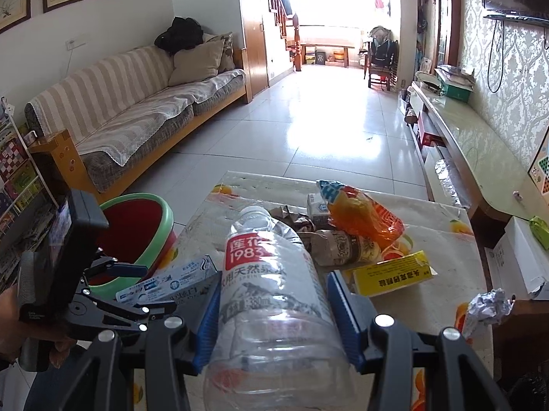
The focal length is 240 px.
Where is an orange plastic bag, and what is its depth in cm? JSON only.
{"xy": [354, 213], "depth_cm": 27.6}
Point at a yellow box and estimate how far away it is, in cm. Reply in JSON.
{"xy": [388, 276], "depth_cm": 25.8}
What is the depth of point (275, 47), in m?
2.550
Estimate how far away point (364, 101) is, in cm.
216.2
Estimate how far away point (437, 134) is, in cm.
97.6
